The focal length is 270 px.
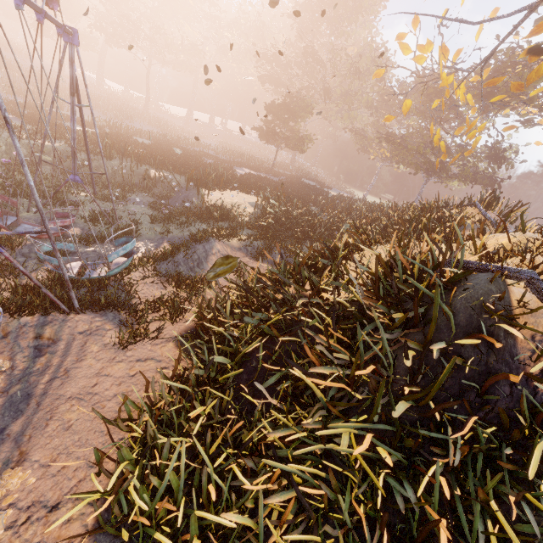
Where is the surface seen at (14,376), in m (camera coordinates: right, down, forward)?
(-4.94, 2.02, 5.22)

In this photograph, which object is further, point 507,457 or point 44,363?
point 44,363

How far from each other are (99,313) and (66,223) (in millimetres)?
4335

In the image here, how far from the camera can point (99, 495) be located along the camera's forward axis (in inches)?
130

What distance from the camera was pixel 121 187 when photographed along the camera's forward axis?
1570 centimetres

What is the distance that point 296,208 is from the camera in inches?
694

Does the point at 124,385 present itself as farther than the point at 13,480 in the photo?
Yes

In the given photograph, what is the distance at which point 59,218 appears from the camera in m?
10.6

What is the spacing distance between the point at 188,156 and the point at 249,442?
26967 mm

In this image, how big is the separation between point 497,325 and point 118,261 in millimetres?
8807

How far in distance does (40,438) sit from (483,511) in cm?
598

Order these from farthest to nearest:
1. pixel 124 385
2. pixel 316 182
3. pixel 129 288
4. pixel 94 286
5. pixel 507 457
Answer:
pixel 316 182, pixel 129 288, pixel 94 286, pixel 124 385, pixel 507 457

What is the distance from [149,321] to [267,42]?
63.8m

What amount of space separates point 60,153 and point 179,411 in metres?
18.3

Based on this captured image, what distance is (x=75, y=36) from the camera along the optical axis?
8398mm

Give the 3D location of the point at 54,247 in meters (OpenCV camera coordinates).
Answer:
(-4.55, -0.51, 5.70)

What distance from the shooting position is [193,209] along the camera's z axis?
14.7 metres

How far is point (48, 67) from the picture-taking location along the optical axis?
5059 cm

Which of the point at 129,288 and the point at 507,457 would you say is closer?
the point at 507,457

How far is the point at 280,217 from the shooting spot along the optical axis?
630 inches

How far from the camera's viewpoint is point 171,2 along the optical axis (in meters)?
42.2

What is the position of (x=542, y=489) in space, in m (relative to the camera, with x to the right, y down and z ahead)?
(2.73, 2.20, 2.73)

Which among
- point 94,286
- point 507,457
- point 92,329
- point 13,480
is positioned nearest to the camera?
point 507,457
